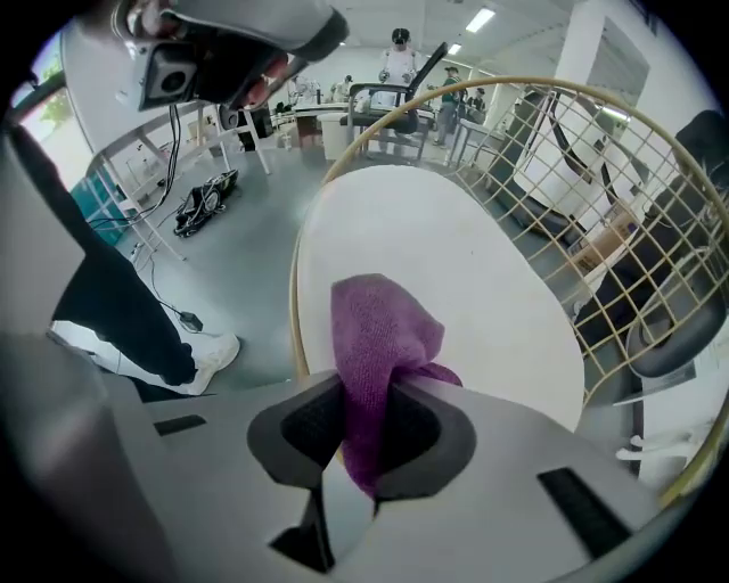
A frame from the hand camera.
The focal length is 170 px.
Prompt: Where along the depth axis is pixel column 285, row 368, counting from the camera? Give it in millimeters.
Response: 544mm

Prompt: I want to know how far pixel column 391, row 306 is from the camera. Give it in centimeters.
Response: 9.9cm

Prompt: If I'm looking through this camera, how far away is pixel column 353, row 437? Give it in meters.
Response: 0.085m

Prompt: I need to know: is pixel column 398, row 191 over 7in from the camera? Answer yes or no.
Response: yes

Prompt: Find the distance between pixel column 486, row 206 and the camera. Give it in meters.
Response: 1.132m

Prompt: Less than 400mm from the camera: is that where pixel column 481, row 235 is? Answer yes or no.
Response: yes

